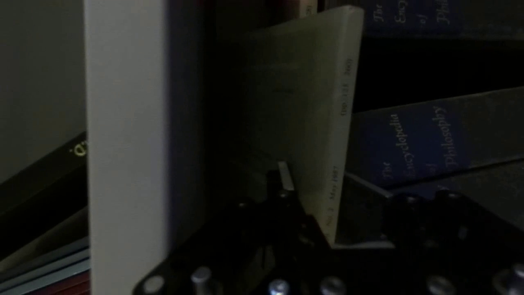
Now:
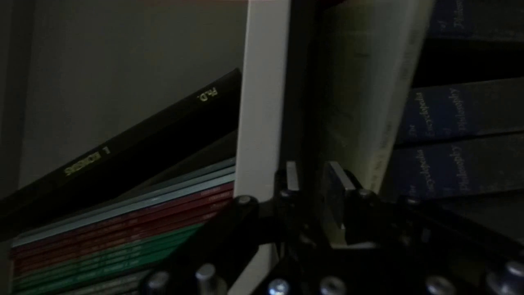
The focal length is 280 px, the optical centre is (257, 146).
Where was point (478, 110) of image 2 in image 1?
[469, 135]
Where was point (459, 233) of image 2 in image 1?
on the gripper
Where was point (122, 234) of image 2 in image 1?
out of view
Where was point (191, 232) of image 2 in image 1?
out of view
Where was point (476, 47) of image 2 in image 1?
[464, 48]
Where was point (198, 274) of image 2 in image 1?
on the gripper
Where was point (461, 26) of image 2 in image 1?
[445, 21]
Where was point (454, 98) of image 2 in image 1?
[438, 121]
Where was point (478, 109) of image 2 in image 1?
[469, 134]
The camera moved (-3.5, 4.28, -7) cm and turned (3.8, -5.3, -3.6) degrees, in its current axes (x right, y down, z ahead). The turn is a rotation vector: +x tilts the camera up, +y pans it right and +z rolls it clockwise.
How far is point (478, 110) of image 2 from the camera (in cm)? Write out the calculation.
In image 1: (469, 135)
Lens distortion: small
Corrected for the turn = (469, 135) rotated by (-3.8, 5.3, 3.6) degrees = (513, 169)
Parallax in y = 169 - 110 = 59 px
Pixels from centre = 169 - 146 = 23 px
Depth = (focal length * move down - pixels from centre * move ahead) / parallax = (280 * 4.28 - 23 * (-7)) / 59 = (1198.4 - (-161)) / 59 = 1359.4 / 59 = 23.0 cm
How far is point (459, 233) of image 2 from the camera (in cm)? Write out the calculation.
In image 1: it moves with the camera, so can't triangulate
Depth by eye ≈ 9.6 cm
